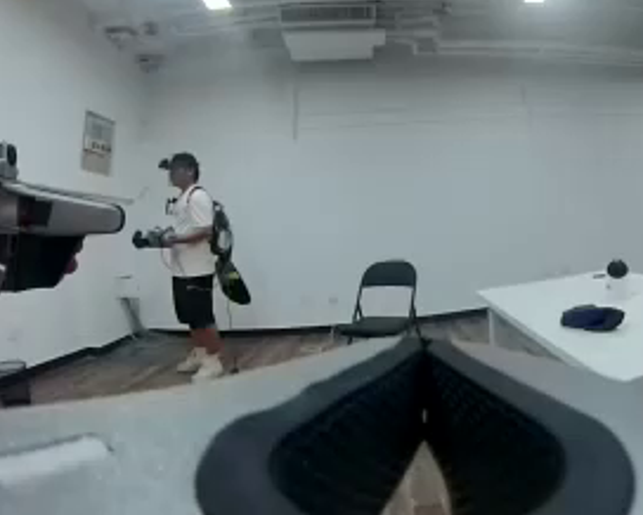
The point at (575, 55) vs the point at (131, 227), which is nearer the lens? The point at (575, 55) is nearer.
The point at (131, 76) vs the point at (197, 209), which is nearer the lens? The point at (197, 209) is nearer.
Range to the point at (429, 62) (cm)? 305 cm, roughly.
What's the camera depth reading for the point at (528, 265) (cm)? 316 cm.
